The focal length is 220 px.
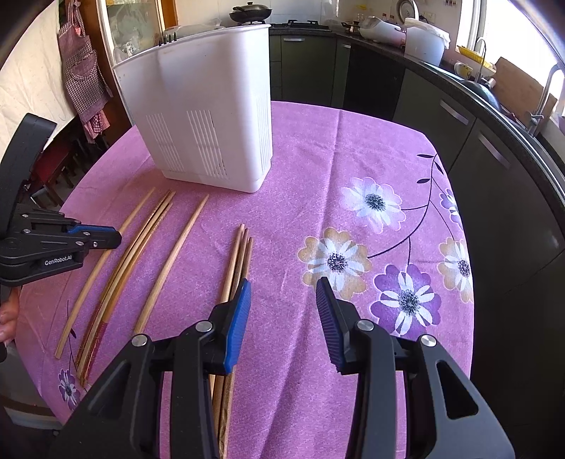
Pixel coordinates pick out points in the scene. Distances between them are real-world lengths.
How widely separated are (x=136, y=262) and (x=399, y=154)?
34.8 cm

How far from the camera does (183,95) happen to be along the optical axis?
130 mm

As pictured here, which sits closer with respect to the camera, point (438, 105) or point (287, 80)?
point (438, 105)

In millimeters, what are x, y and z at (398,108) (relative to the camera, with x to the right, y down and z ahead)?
(494, -521, 705)

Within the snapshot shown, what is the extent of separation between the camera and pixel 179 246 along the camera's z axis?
0.182 meters

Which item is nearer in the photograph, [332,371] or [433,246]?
[332,371]

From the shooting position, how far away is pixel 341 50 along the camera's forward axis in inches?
40.91

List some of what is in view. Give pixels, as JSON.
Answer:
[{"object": "counter", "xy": [487, 109]}]

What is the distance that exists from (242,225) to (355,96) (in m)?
1.309

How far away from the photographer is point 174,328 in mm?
146

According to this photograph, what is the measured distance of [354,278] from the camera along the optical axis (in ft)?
0.547

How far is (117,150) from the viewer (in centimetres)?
30.1

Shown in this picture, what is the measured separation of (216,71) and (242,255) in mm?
142

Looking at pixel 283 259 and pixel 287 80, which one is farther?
pixel 287 80

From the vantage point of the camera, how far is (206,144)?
172 mm

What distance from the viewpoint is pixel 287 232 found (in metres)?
0.193

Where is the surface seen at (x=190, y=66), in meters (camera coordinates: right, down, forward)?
(-0.062, -0.115, 0.107)

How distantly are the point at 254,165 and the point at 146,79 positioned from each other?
12.8cm
